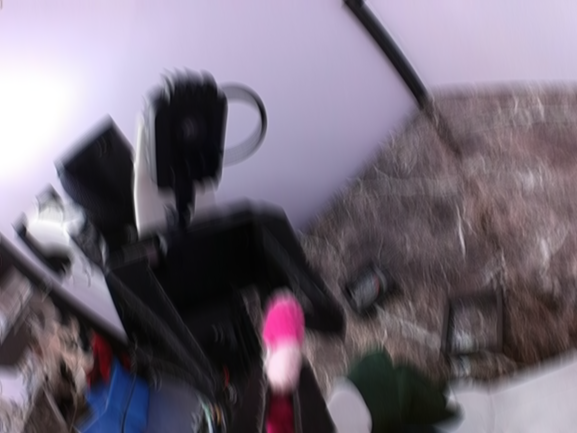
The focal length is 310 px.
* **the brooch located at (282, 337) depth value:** 3.4 in.
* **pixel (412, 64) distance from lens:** 27.1 in.
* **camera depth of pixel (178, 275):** 6.3 in.
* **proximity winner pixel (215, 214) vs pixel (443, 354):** Pixel (215, 214).
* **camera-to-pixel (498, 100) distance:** 18.7 in.
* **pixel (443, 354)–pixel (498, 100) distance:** 19.7 in.
